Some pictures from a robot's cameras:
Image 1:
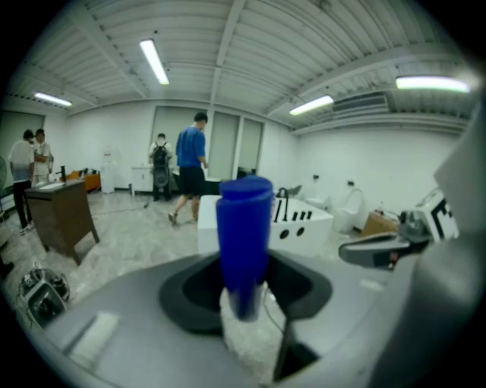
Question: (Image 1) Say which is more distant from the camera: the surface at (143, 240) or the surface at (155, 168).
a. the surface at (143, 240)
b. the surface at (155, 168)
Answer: b

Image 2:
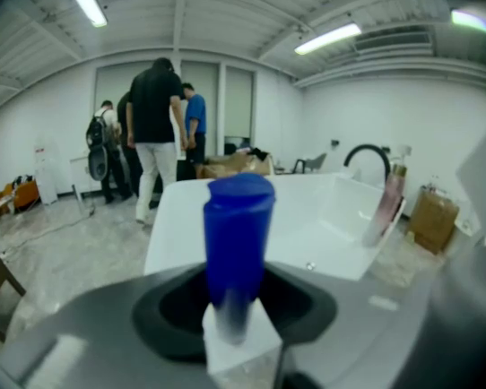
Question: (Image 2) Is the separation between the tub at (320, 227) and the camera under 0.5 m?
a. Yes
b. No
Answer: b

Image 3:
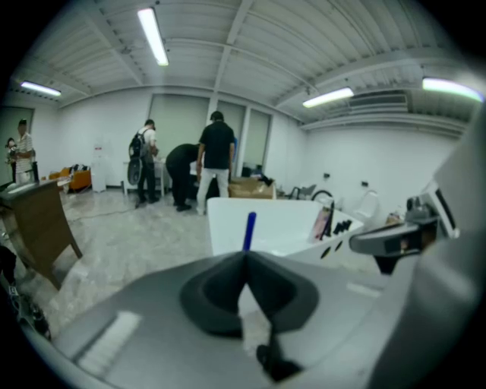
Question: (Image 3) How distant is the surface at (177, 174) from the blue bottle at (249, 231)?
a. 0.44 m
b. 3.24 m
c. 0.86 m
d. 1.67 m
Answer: d

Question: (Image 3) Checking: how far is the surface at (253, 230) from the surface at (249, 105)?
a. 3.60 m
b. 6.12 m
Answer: a

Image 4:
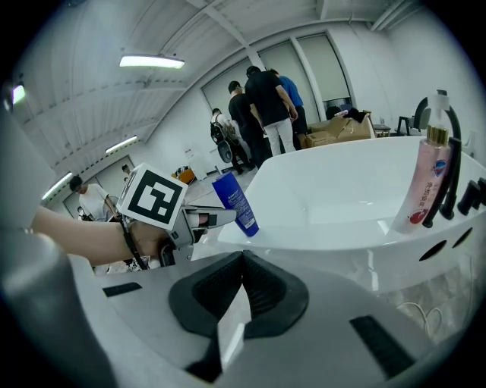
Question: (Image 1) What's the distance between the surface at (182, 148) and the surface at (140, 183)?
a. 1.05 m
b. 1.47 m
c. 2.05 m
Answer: c

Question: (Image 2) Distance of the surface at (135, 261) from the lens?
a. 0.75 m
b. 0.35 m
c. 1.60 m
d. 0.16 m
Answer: a

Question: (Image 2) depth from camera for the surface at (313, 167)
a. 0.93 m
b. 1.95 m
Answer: b

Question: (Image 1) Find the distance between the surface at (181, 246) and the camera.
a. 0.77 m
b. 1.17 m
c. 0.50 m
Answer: b

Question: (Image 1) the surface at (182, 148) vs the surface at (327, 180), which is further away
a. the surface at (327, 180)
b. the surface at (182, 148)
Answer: a

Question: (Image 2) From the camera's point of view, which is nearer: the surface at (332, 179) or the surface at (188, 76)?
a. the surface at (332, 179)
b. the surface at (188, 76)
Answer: a

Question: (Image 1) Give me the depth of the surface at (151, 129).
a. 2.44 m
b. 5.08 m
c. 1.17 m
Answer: a

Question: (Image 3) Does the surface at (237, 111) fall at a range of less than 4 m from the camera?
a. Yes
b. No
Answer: a

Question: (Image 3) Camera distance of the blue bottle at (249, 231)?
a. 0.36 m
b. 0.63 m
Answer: a

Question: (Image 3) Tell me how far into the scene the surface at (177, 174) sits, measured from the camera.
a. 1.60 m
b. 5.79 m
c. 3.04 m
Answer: a

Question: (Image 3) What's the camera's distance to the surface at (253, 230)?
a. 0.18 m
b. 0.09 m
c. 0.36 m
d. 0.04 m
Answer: c

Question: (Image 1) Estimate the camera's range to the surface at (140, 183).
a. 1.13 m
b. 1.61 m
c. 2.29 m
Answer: c

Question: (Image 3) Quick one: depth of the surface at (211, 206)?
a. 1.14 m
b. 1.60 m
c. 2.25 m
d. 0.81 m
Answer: d

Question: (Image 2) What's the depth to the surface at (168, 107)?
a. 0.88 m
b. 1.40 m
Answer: a

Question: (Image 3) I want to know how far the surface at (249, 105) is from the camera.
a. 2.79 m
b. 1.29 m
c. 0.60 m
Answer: a

